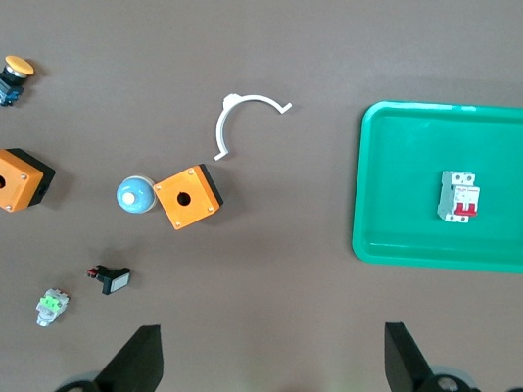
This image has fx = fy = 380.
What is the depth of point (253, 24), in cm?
59.1
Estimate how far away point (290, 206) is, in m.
0.64
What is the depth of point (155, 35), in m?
0.60
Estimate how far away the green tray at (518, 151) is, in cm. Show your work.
Actual span ≈ 26.1 cm
Edges: (460, 268), (470, 105)
Apparent span = √((470 − 460)² + (268 − 105)²) = 163 px
Distance = focal length × actual span / apparent span = 380 × 26.1 / 163 = 60.8 cm
